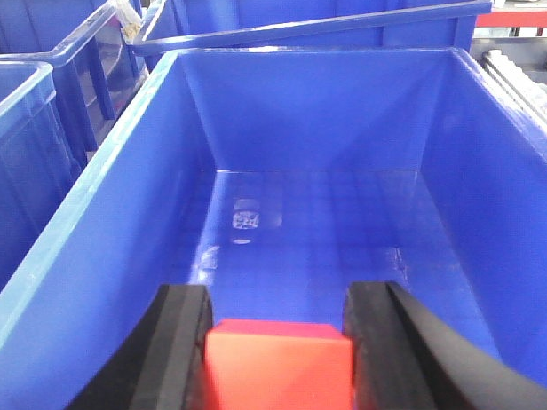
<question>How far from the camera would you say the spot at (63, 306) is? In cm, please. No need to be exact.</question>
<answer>27 centimeters</answer>
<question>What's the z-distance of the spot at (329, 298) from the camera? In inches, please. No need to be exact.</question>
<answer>17 inches</answer>
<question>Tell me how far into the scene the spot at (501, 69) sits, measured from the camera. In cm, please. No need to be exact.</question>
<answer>90 centimeters</answer>
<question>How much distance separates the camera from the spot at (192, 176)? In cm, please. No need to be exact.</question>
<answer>57 centimeters</answer>
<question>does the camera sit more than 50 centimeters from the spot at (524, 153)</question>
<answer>no</answer>
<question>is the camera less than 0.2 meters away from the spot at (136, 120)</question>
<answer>no</answer>
